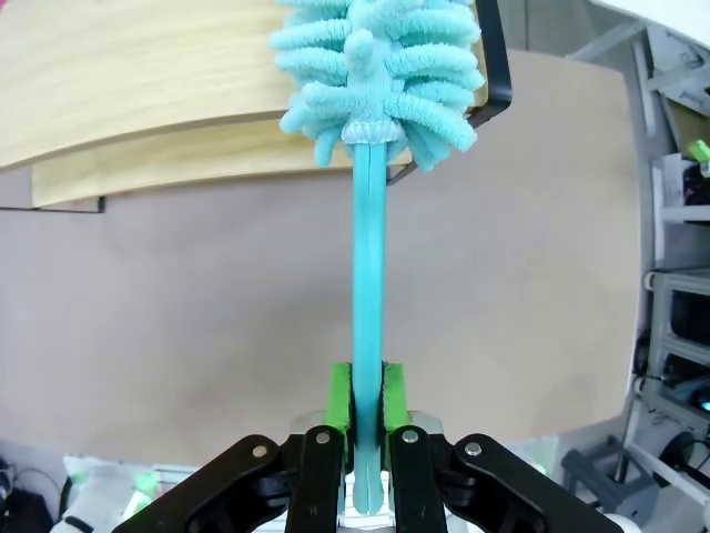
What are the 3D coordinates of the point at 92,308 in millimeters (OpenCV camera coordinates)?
(-387, 50, 492)

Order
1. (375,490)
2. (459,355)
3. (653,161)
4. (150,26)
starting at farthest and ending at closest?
(653,161) → (459,355) → (150,26) → (375,490)

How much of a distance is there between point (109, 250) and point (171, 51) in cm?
42.8

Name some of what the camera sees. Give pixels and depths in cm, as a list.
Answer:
- shelf [134, 78]: 15.5 cm
- duster [377, 57]: 10.9 cm

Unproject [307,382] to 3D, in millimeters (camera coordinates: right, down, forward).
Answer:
(-71, 148, 530)

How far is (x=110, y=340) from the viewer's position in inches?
19.66

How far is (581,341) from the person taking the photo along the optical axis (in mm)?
561

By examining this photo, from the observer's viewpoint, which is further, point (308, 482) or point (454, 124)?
point (454, 124)

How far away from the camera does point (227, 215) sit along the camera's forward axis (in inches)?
19.61

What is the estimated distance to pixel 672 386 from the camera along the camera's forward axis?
1.426 m

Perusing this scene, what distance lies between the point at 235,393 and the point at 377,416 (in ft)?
1.475

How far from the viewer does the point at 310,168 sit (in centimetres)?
34.4

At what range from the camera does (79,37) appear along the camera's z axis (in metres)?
0.149

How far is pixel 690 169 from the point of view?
131.0 cm

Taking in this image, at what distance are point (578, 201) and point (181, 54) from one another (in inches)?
22.02

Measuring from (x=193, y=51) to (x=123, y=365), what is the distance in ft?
1.635

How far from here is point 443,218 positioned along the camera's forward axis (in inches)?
20.55

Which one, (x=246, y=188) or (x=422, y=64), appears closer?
(x=422, y=64)
